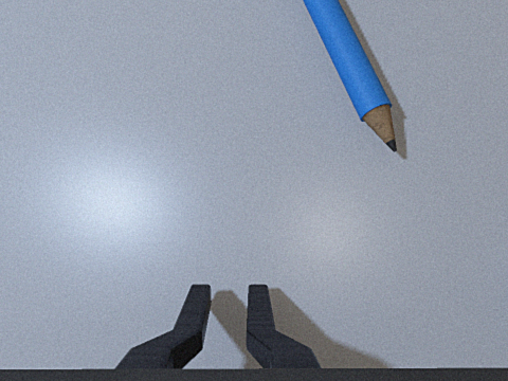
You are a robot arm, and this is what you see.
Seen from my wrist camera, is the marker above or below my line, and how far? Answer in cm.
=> Up by 7.9 cm
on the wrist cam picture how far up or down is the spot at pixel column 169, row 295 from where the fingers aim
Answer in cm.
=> Down by 0.6 cm
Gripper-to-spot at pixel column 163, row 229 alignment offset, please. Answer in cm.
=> Left by 2.8 cm and up by 1.6 cm
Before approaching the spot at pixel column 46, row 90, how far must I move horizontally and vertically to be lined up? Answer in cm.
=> Left by 8.9 cm and up by 6.6 cm
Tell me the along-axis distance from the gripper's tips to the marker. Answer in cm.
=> 3.3 cm
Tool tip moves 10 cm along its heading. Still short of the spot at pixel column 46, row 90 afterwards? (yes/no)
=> No
